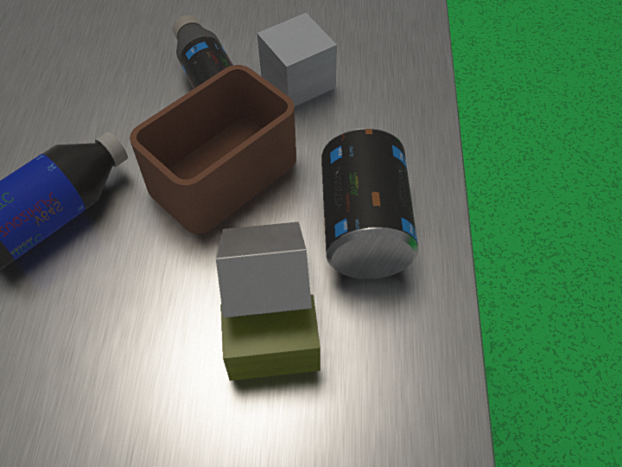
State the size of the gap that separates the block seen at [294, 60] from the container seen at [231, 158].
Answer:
35 millimetres
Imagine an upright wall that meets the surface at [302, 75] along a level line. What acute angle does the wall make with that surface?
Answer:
0 deg
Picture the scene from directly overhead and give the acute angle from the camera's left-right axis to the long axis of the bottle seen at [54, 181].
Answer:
46 deg
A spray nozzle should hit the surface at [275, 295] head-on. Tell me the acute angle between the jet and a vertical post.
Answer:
47 deg
